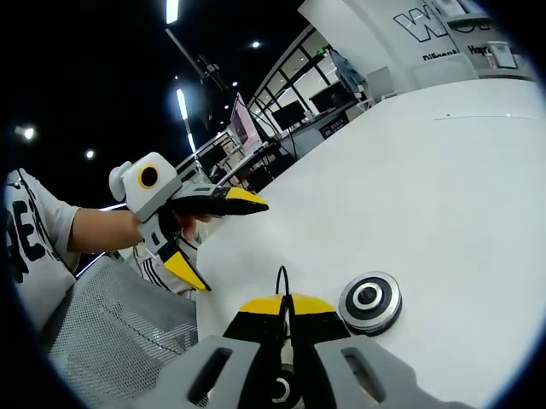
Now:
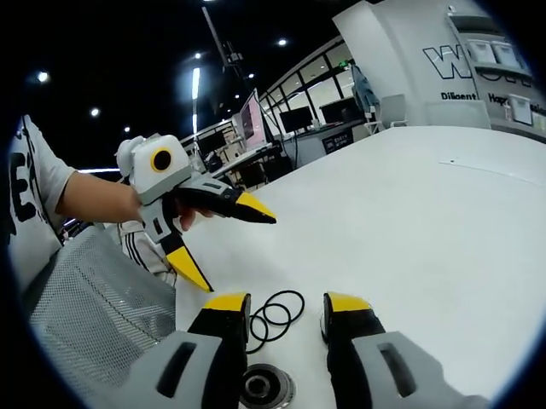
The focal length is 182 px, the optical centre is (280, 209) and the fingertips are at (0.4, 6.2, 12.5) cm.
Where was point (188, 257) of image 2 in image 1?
[183, 261]
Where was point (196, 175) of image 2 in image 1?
[187, 184]
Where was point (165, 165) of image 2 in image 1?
[153, 181]
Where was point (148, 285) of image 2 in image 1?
[170, 303]
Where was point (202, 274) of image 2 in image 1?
[198, 275]
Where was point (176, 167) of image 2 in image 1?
[164, 180]
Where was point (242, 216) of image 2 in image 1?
[236, 211]
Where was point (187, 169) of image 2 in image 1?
[175, 180]
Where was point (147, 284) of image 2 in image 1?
[169, 302]
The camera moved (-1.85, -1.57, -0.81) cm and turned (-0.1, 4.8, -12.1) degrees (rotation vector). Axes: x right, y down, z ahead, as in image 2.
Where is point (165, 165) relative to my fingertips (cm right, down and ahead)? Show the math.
Match in image 1: (153, 181)
Lens distortion: too large to triangulate
Depth: about 17.1 cm
Right of the camera: about -13.0 cm
Down from the camera: about -5.0 cm
From the fingertips = (right, down, depth) - fingertips = (-13.0, -5.0, 17.1) - (0.4, 6.2, 12.5) = (-13.4, -11.2, 4.6) cm
Between the fingers? no
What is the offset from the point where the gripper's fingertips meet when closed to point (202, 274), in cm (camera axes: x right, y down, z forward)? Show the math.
Match in image 1: (198, 275)
Lens distortion: too large to triangulate
Depth: about 13.5 cm
Right of the camera: about -6.5 cm
Down from the camera: about 5.4 cm
From the fingertips = (right, down, depth) - fingertips = (-6.5, 5.4, 13.5) - (0.4, 6.2, 12.5) = (-6.9, -0.8, 1.0) cm
Between the fingers? no
